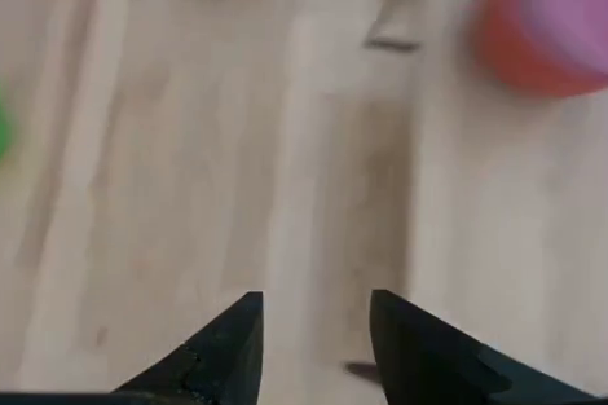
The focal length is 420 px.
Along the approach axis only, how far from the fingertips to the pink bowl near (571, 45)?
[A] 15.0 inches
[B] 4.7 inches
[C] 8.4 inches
[C] 8.4 inches

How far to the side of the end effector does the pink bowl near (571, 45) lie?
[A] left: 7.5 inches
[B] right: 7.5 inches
[B] right: 7.5 inches

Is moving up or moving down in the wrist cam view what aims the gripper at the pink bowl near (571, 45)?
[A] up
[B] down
[A] up

